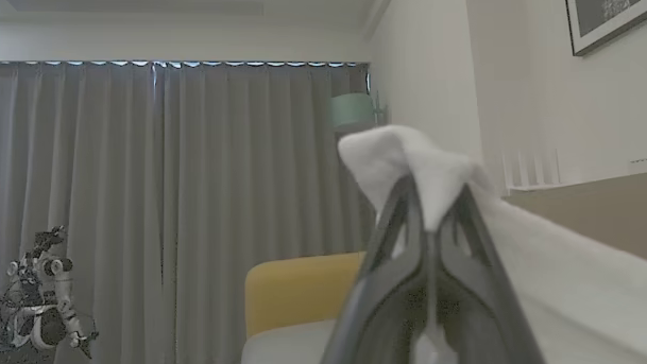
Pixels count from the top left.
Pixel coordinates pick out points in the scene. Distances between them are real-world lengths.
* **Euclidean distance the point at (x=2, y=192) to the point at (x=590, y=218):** 359 cm
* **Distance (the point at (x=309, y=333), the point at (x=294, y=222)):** 144 cm
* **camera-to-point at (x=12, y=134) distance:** 373 cm
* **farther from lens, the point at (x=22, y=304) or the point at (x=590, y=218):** the point at (x=22, y=304)
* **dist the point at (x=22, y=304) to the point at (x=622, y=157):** 316 cm
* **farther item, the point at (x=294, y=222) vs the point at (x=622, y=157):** the point at (x=294, y=222)
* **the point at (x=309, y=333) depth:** 245 cm
